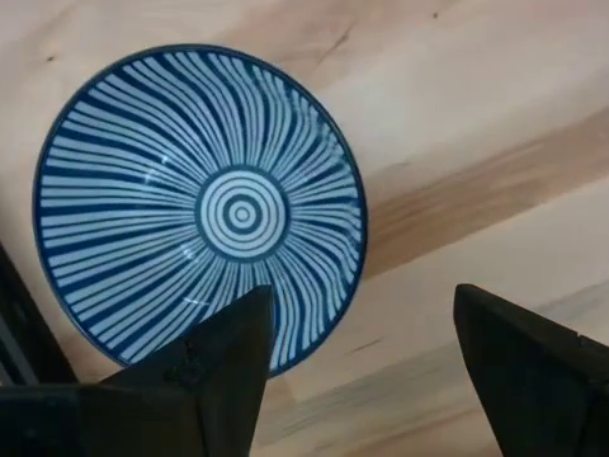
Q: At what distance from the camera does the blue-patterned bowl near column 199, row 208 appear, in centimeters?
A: Approximately 18.8 cm.
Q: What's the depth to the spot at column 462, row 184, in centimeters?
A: Its depth is about 19.0 cm.
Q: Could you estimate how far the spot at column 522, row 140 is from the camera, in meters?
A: It's 0.183 m away.
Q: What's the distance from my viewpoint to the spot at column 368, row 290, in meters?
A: Close to 0.205 m.
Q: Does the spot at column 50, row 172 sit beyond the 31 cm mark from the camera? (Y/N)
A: N
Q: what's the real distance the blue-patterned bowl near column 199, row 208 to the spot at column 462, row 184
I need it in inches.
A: roughly 4.8 in
